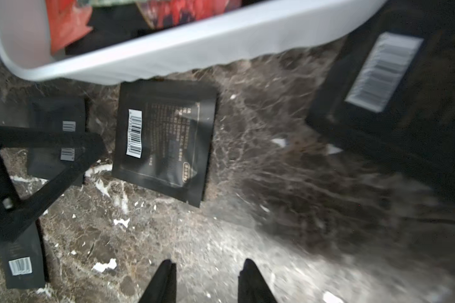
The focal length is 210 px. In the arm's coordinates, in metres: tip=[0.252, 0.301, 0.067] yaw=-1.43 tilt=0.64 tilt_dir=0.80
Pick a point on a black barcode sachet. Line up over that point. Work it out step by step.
Black barcode sachet: pixel (395, 48)
Spot straight below the gripper: (238, 226)
Error right in the image ≈ 0.082 m
Error up in the image ≈ 0.096 m
Image right, in the arm's axes = (cos(yaw), sin(yaw)) = (cos(-1.43), sin(-1.43)) = (0.140, -0.990)
Image up, in the arm's axes = (-sin(yaw), cos(yaw)) = (0.990, 0.140)
Move = error right × image right + error up × image up = 0.082 × (0.140, -0.990) + 0.096 × (0.990, 0.140) = (0.107, -0.068) m
Target = tip + move = (0.252, 0.301) + (0.107, -0.068) = (0.359, 0.233) m
Distance to move = √(0.107² + (-0.068)²) = 0.127 m
Lined up before the move (within 0.02 m)? 0.127 ≥ 0.02, so no
